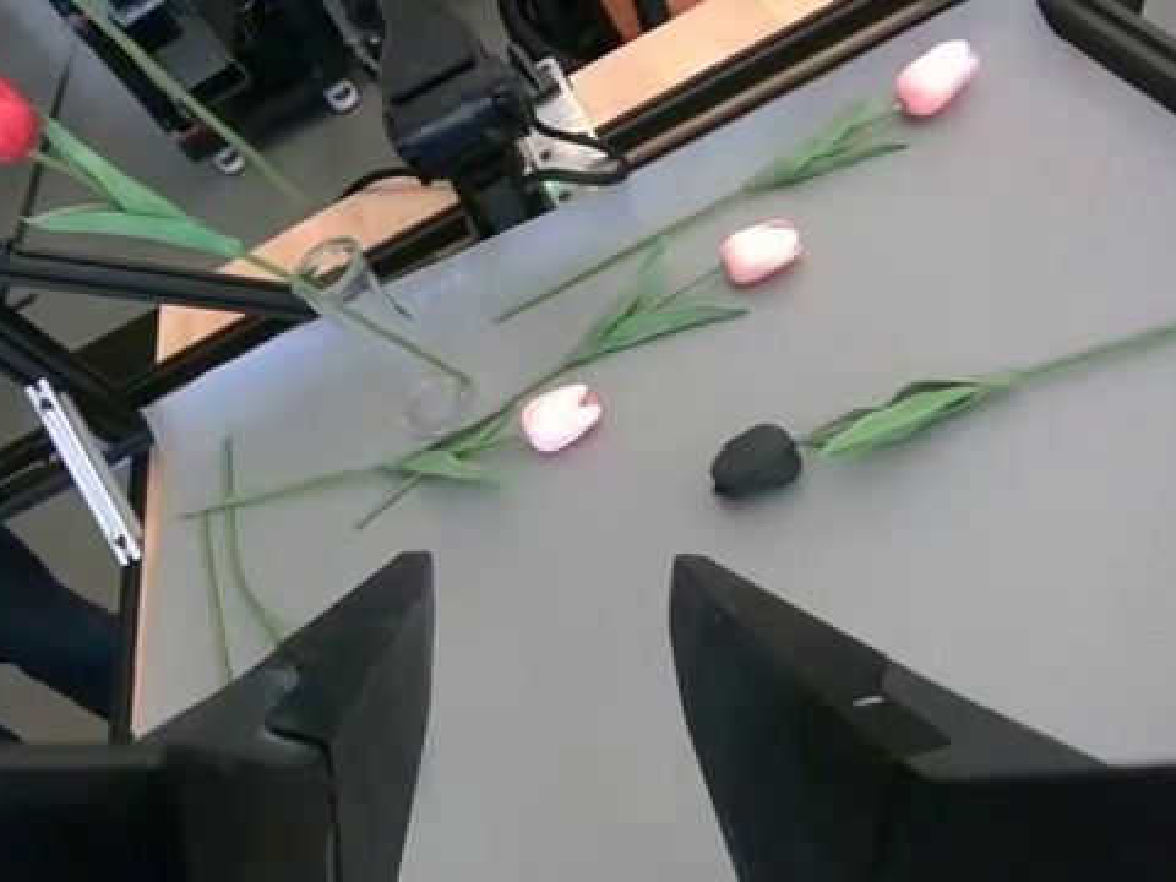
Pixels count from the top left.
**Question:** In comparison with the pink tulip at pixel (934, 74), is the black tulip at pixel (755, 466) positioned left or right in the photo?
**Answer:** left

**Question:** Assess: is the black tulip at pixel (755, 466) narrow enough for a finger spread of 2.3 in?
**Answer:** yes

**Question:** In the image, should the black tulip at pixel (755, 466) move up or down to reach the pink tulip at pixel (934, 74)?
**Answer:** up

